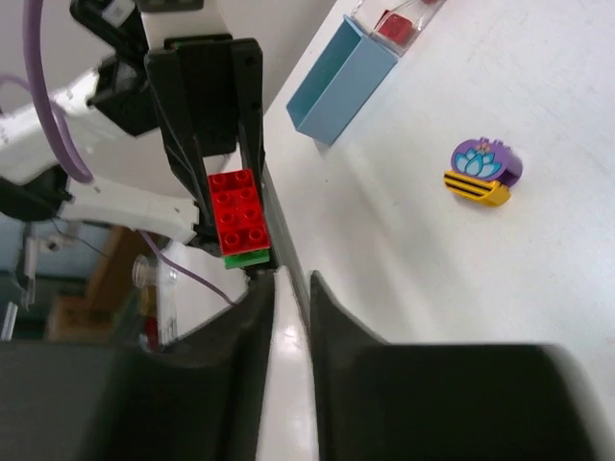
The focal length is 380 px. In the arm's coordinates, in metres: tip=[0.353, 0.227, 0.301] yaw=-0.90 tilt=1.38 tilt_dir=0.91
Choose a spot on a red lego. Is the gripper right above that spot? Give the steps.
Red lego: at (237, 211)
Going straight down, the gripper lands at: (560, 334)
Error right in the image ≈ -0.097 m
Error up in the image ≈ 0.072 m
Image right, in the arm's axes = (cos(yaw), sin(yaw)) = (cos(-0.90), sin(-0.90)) = (0.622, -0.783)
Image up, in the arm's axes = (-sin(yaw), cos(yaw)) = (0.783, 0.622)
Move = error right × image right + error up × image up = -0.097 × (0.622, -0.783) + 0.072 × (0.783, 0.622) = (-0.004, 0.121) m
Target = tip + move = (0.353, 0.227) + (-0.004, 0.121) = (0.349, 0.348) m
Distance to move = √((-0.004)² + 0.121²) = 0.121 m
Lined up (within 0.02 m)? 0.121 ≥ 0.02, so no
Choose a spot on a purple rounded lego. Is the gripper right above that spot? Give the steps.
Purple rounded lego: at (483, 158)
Going straight down, the gripper lands at: (560, 334)
Error right in the image ≈ -0.020 m
Error up in the image ≈ 0.171 m
Image right, in the arm's axes = (cos(yaw), sin(yaw)) = (cos(-0.90), sin(-0.90)) = (0.622, -0.783)
Image up, in the arm's axes = (-sin(yaw), cos(yaw)) = (0.783, 0.622)
Move = error right × image right + error up × image up = -0.020 × (0.622, -0.783) + 0.171 × (0.783, 0.622) = (0.121, 0.122) m
Target = tip + move = (0.353, 0.227) + (0.121, 0.122) = (0.474, 0.349) m
Distance to move = √(0.121² + 0.122²) = 0.172 m
Lined up (within 0.02 m)? 0.172 ≥ 0.02, so no
